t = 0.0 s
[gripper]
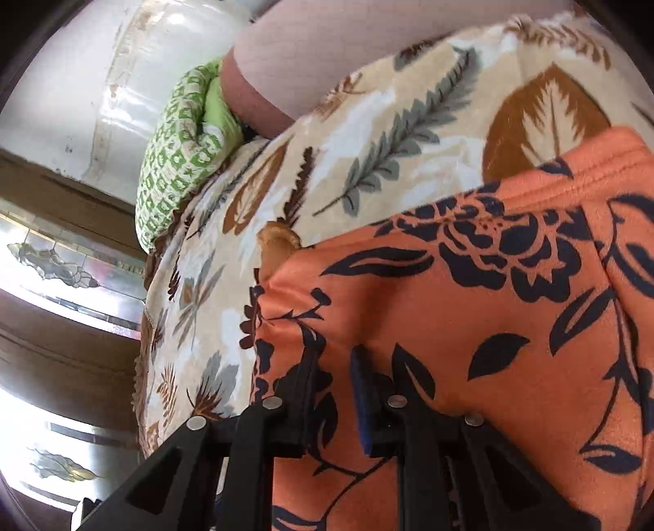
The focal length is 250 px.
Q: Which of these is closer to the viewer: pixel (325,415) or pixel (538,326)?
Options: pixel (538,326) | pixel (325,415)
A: pixel (538,326)
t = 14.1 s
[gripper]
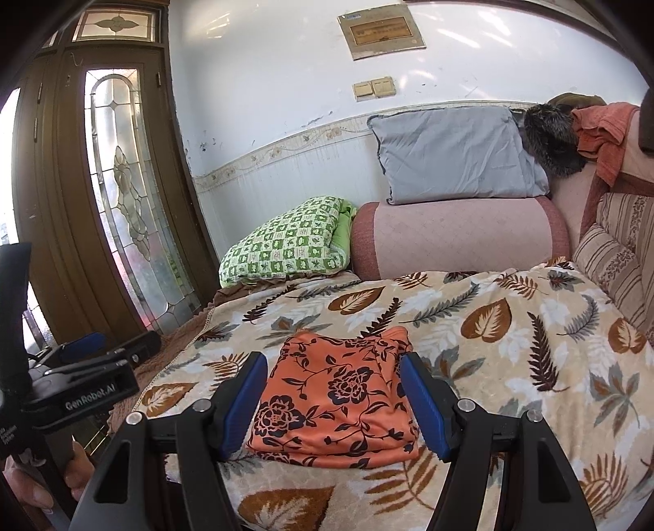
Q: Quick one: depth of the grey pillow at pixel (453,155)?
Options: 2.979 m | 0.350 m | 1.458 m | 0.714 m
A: 0.714 m
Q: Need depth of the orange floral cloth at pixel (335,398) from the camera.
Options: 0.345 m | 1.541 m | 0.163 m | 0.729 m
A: 0.345 m
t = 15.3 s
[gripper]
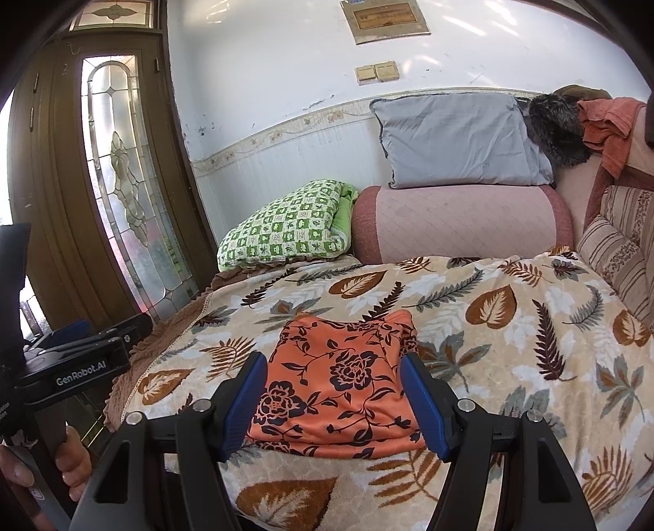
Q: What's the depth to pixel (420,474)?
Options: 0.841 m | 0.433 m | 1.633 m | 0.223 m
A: 0.223 m
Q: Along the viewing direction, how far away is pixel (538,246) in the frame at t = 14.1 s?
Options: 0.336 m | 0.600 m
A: 0.600 m
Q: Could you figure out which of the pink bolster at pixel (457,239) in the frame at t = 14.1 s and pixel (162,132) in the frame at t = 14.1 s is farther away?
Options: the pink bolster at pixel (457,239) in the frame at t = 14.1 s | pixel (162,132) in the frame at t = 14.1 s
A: pixel (162,132) in the frame at t = 14.1 s
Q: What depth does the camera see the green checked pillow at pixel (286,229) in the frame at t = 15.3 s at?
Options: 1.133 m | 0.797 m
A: 0.797 m
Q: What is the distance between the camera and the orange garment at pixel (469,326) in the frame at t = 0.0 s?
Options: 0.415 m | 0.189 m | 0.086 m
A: 0.086 m
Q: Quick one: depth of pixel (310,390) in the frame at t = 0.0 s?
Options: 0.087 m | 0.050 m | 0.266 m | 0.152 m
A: 0.087 m
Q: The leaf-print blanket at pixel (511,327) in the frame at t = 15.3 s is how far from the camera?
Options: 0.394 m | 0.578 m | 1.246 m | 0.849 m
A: 0.394 m
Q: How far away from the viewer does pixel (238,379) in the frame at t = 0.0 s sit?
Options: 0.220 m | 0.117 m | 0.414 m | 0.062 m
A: 0.220 m
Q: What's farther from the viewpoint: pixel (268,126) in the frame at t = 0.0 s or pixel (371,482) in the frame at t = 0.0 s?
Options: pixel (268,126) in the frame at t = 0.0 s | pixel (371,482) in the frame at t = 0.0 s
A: pixel (268,126) in the frame at t = 0.0 s
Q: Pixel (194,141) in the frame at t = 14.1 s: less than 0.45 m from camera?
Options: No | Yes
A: No
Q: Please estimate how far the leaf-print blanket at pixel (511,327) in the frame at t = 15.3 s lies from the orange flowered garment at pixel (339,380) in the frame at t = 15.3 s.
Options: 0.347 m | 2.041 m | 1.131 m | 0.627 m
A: 0.347 m
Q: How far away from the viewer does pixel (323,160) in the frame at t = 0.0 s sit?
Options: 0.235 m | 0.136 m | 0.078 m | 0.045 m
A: 0.235 m
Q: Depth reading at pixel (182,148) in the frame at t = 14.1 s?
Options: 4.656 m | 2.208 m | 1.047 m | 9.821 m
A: 1.047 m
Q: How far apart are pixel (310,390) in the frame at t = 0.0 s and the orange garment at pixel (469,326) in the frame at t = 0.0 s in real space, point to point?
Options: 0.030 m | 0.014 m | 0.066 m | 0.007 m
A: 0.066 m
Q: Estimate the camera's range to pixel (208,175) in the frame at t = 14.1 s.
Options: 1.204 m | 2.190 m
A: 1.204 m
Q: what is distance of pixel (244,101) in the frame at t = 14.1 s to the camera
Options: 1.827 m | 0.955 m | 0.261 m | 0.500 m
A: 0.955 m
